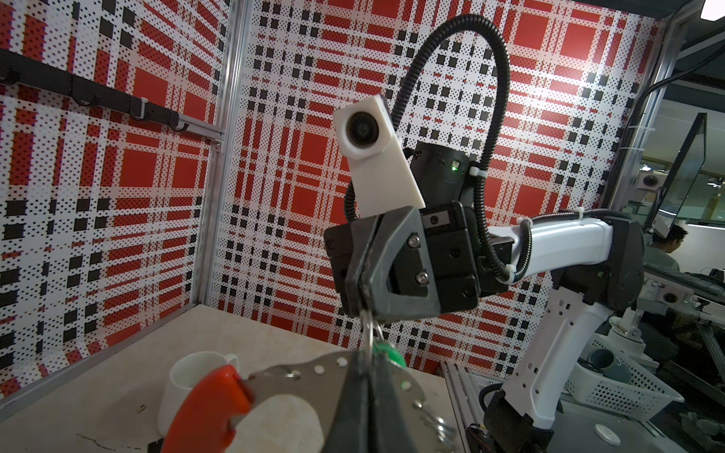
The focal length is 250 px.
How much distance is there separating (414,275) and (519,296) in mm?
683

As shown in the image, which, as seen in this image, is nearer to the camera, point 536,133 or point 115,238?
point 115,238

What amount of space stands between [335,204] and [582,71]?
2.252 ft

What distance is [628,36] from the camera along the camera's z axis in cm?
60.5

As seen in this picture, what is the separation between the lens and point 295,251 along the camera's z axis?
74.0cm

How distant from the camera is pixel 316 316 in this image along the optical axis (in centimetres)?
75.9

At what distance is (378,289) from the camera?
105 millimetres

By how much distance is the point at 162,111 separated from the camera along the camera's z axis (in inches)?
19.32

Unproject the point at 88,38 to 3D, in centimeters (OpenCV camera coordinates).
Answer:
(-42.4, -26.3, 38.7)

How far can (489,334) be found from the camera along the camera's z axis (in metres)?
0.717

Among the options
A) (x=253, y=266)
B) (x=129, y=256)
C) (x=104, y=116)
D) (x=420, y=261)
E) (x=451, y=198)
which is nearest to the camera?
(x=420, y=261)

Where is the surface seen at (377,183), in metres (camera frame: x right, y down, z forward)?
(0.007, -0.027, 0.178)

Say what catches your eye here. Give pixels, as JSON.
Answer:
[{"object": "keyring", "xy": [390, 353]}]

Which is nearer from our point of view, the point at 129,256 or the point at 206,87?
the point at 129,256

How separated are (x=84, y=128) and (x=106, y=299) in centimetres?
32.0

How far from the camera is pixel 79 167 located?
0.423 meters

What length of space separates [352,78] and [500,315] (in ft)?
2.368

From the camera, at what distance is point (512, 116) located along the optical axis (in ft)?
2.124
